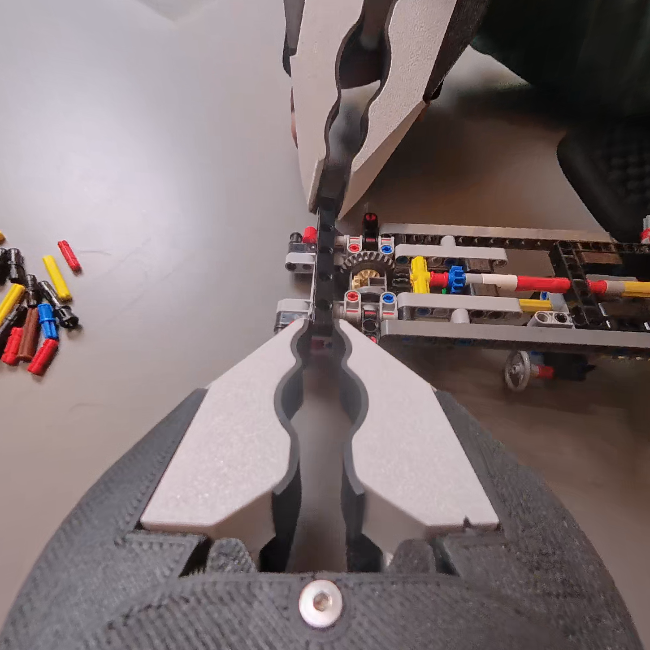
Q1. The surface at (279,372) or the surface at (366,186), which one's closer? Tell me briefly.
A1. The surface at (279,372) sits closer.

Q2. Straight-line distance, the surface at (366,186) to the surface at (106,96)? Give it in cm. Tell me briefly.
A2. They're about 16.6 centimeters apart.

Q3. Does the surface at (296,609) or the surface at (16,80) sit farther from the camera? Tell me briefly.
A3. I think the surface at (16,80).

